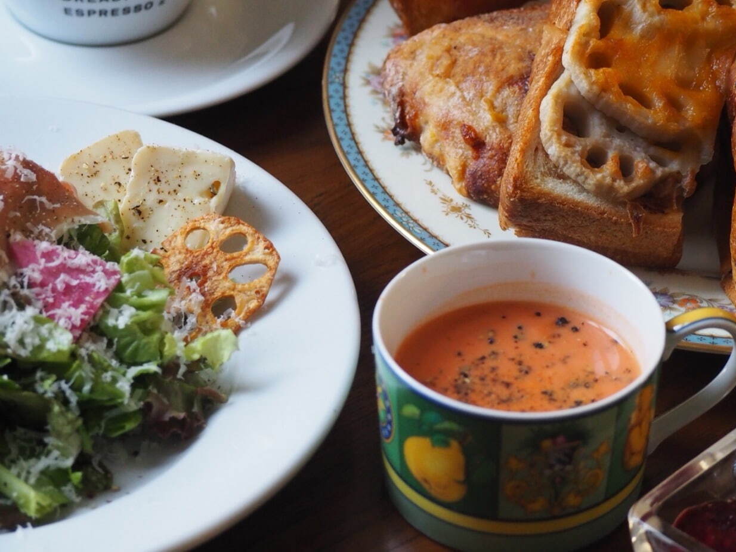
Q: Depth reading at the tomato soup?
A: Roughly 46.8 centimetres.
Q: Estimate the true distance between the tomato soup seen at (518,356) and the cup handle seen at (717,383).
A: Straight line: 6.2 centimetres.
Q: Can u tell how long the tomato soup is
A: Looks like 6.9 centimetres.
Q: what is distance of the cup handle seen at (717,383) to the camera
A: It's roughly 48.3 centimetres from the lens.
